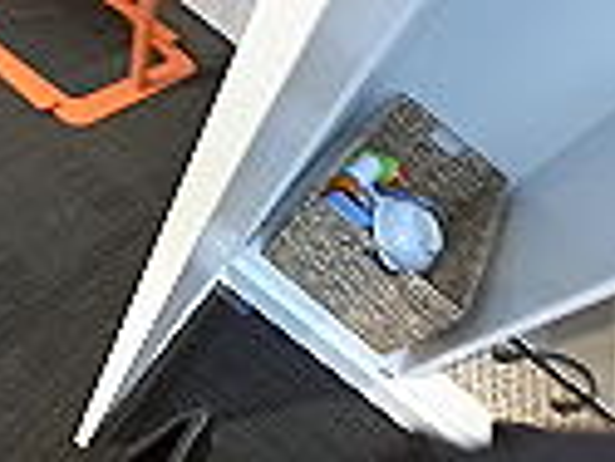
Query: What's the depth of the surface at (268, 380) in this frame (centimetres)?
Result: approx. 81.3 centimetres
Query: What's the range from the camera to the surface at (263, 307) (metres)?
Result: approx. 0.874 metres
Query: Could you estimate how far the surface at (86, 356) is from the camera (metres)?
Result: approx. 0.663 metres
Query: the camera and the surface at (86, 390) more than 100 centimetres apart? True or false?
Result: false
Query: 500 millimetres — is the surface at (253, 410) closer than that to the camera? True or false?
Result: false
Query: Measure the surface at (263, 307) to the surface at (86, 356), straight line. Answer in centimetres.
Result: approx. 33.9 centimetres
